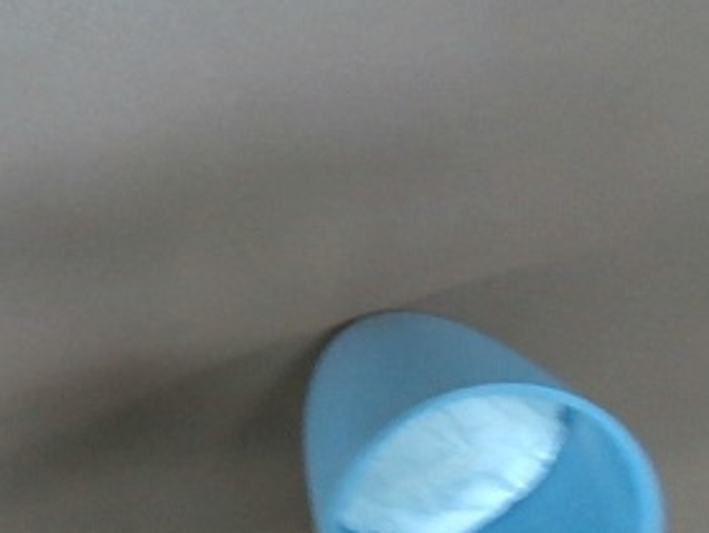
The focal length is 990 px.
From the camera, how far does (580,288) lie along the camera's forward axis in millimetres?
340

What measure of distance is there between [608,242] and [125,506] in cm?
18.3

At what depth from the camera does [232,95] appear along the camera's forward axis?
0.990 feet

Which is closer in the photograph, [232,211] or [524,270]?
[232,211]

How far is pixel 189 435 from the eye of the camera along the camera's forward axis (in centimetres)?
32.5

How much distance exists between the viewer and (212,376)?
1.055 feet

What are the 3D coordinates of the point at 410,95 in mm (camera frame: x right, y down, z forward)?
(17, -54, 313)

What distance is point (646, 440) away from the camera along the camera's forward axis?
0.359 m

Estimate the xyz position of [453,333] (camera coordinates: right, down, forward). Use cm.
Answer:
(2.8, 2.0, 29.7)

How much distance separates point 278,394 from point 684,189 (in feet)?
0.489

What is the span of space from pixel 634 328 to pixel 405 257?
0.274 ft

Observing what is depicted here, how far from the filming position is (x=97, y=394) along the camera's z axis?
0.315 metres

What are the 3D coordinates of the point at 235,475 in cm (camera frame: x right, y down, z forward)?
(-4.1, 7.1, 33.1)

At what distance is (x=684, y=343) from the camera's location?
353mm

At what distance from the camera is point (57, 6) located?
28.5cm

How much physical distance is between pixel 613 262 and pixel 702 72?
6.7 centimetres

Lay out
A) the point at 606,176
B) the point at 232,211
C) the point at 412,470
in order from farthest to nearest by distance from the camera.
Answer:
the point at 606,176, the point at 232,211, the point at 412,470

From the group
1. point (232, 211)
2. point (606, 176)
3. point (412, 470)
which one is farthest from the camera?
point (606, 176)

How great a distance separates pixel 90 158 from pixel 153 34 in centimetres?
4.3

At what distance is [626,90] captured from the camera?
327mm

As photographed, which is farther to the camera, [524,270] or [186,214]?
[524,270]

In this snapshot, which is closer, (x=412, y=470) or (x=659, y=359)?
(x=412, y=470)

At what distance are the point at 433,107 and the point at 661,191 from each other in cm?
8.2
